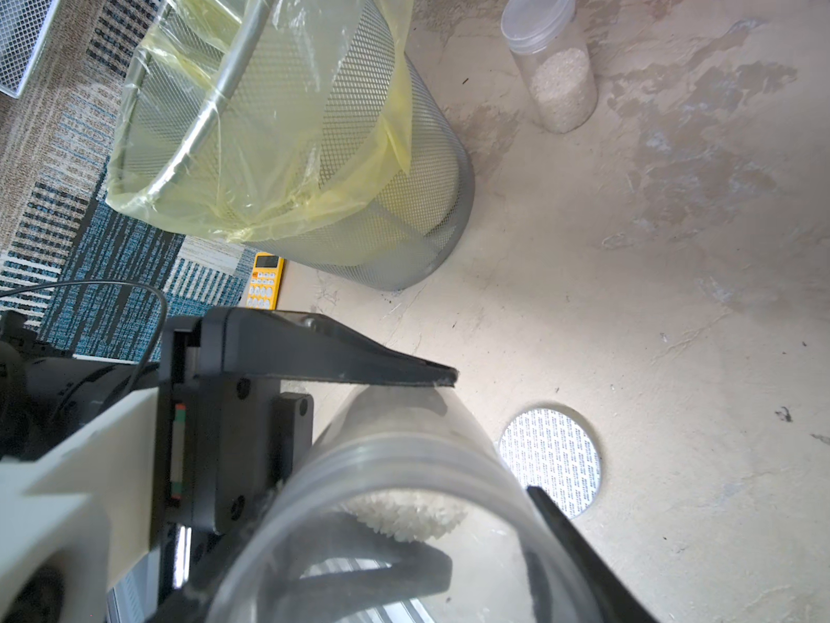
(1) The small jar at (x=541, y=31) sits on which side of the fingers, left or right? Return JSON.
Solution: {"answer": "right"}
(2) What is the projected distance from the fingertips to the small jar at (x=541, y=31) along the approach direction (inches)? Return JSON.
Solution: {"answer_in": 10.8}
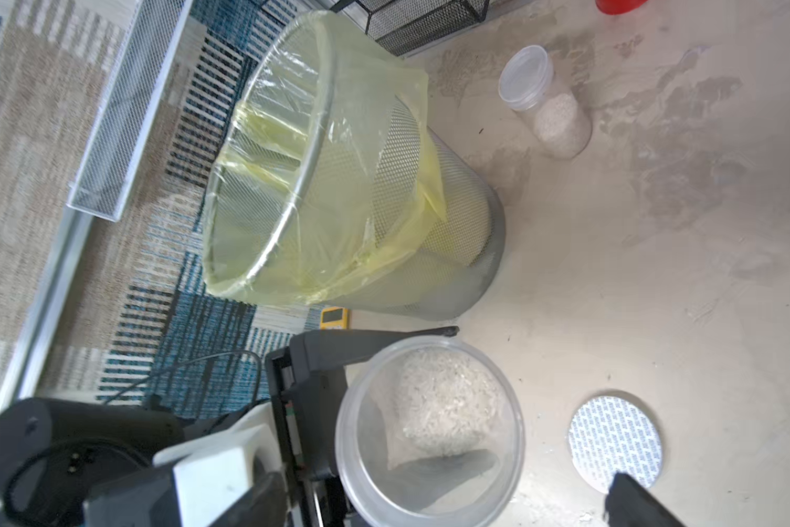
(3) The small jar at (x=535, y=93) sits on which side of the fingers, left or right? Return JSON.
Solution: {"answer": "right"}
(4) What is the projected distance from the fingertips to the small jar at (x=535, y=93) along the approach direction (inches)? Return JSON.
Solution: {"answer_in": 12.9}
